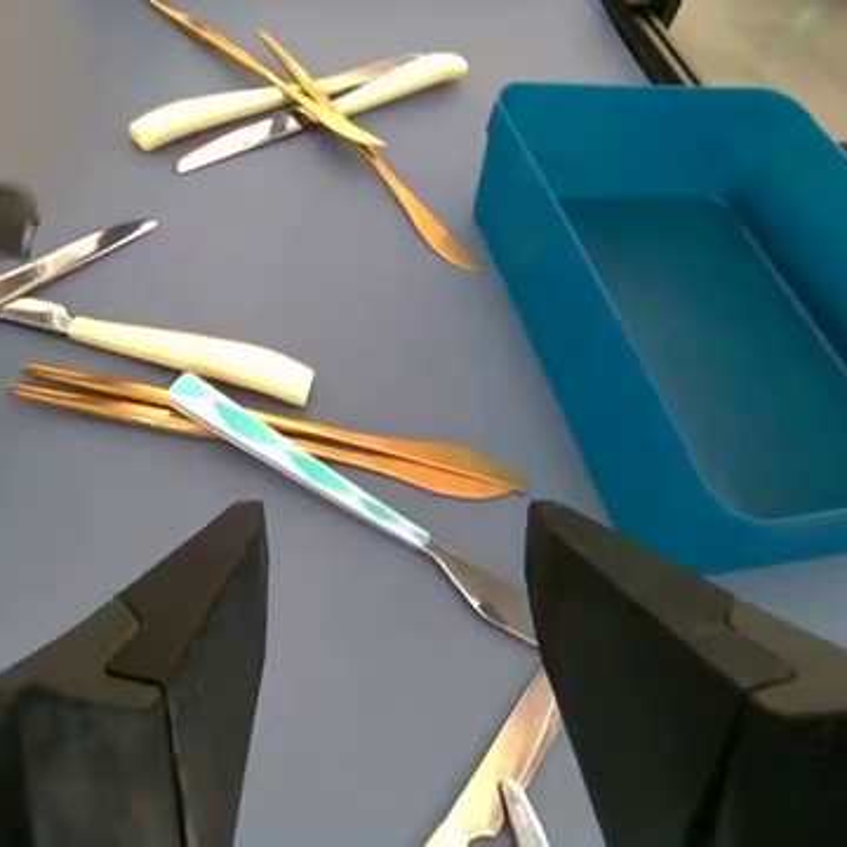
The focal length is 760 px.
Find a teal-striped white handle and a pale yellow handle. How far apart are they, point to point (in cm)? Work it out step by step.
Teal-striped white handle: at (196, 398), depth ≈ 30.6 cm
Pale yellow handle: at (238, 363), depth ≈ 32.8 cm
Difference across the image ≈ 2.2 cm
Depth difference = 32.8 − 30.6 = 2.2 cm
Straight-line distance = √(difference across the image² + depth difference²) = √(2.2² + 2.2²) = 3.1 cm
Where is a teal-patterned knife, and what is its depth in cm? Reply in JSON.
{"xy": [499, 603], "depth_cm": 29.1}
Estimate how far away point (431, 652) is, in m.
0.28
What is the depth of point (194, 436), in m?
0.32
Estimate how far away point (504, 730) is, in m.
0.27
